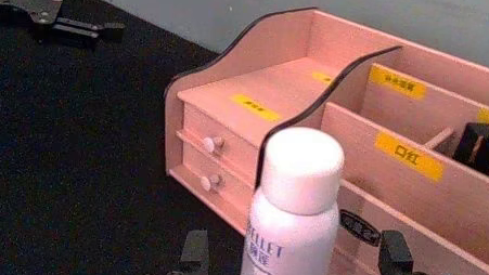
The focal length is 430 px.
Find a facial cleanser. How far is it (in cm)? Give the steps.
Pixel: (291, 230)
Opposite edges: (247, 229), (334, 243)
Apparent span = sqrt((334 - 247)^2 + (243 - 229)^2) = 88 px
Physical span: about 4.0 cm
Depth = focal length * physical span / apparent span = 430 * 4.0 / 88 = 19.5 cm
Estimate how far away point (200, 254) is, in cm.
14.7
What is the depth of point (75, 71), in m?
0.56
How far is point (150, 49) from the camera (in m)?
0.67
